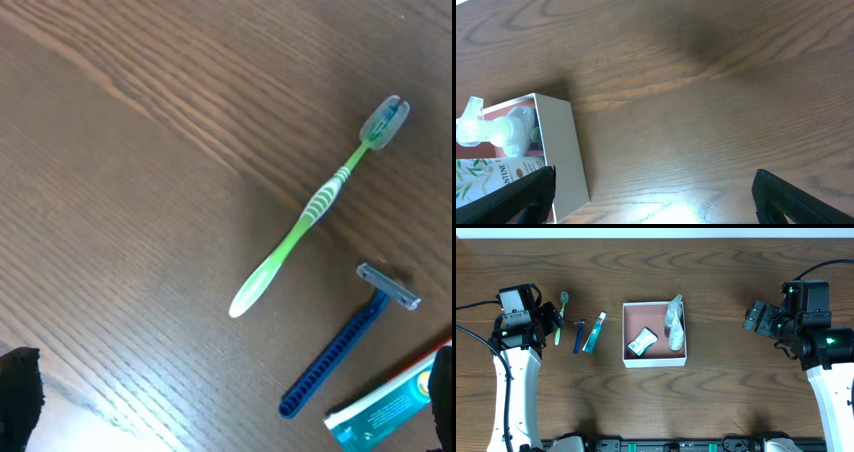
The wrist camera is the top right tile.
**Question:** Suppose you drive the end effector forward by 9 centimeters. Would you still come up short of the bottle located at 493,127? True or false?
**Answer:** True

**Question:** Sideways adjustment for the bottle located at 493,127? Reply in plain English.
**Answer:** My estimate is 19.7 centimeters to the left.

